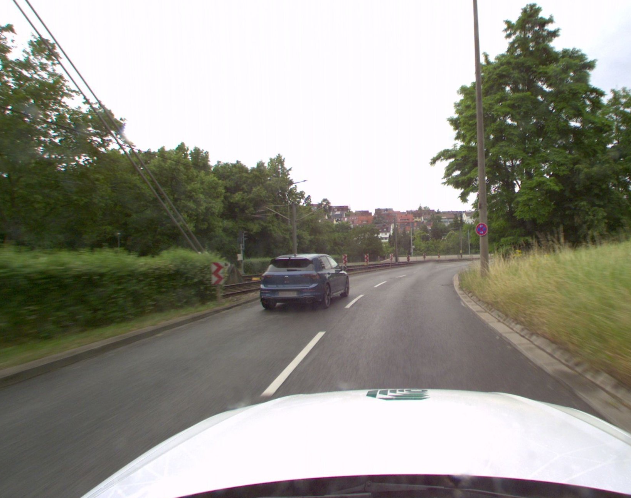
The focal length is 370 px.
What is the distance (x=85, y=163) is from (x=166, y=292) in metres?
26.7

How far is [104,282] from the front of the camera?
28.3ft

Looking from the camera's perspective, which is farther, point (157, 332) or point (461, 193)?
point (461, 193)

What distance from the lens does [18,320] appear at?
7.11 m

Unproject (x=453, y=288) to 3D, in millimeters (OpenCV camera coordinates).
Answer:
(5439, 1559, 13904)

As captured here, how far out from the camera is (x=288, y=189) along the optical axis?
175ft

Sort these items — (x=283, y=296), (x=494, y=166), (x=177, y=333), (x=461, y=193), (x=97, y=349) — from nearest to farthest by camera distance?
(x=97, y=349) → (x=177, y=333) → (x=283, y=296) → (x=494, y=166) → (x=461, y=193)

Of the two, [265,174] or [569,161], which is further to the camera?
[265,174]

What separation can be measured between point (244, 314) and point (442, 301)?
17.7ft

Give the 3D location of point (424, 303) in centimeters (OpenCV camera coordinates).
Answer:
(313, 152, 1021)

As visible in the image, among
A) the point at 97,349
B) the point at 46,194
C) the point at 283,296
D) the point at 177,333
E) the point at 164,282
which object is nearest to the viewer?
the point at 97,349

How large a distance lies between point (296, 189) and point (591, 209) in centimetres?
4214

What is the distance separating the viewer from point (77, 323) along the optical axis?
8.33m

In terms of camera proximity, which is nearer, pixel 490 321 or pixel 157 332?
pixel 490 321

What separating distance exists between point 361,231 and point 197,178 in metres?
33.3

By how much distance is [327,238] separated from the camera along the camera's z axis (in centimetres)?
5998

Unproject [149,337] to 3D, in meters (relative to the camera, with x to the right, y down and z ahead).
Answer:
(-2.83, 1.56, 7.42)

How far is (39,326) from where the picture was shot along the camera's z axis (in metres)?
7.58

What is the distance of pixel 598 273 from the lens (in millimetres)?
5852

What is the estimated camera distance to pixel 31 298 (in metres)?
7.34

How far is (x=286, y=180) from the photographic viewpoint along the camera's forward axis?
53108mm

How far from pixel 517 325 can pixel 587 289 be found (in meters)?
1.27

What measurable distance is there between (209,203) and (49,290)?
3264cm
